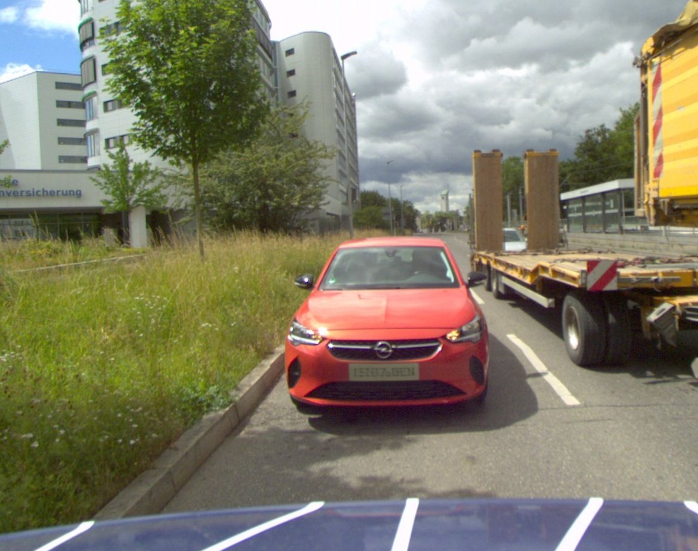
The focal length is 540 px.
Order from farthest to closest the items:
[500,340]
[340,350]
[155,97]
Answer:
[155,97] → [500,340] → [340,350]

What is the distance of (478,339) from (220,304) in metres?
4.14

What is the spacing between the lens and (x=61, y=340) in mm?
6061

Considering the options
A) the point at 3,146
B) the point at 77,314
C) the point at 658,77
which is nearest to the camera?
the point at 658,77

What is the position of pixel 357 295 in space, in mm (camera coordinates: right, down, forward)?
(153, 222, 6360)

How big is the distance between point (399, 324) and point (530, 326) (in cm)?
484

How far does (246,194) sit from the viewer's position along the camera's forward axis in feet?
65.0

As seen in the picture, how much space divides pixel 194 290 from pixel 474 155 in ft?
29.1

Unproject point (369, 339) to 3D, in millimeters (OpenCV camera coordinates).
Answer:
(200, 485, 4253)

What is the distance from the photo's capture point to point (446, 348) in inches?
163

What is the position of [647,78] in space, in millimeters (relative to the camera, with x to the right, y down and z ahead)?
(1858, -1213, 3061)

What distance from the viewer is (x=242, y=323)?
7.09 m

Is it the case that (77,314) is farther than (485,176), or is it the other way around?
(485,176)

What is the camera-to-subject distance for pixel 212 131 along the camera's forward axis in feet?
38.2

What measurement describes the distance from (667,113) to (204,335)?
543cm

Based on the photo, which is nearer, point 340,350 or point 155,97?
point 340,350

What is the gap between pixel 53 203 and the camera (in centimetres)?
3766

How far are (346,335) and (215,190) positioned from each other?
618 inches

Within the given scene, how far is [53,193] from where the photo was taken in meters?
37.4

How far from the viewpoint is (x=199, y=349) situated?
632 centimetres

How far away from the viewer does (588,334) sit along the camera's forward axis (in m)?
5.12

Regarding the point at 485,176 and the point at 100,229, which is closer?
the point at 485,176

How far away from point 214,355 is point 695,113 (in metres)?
4.69
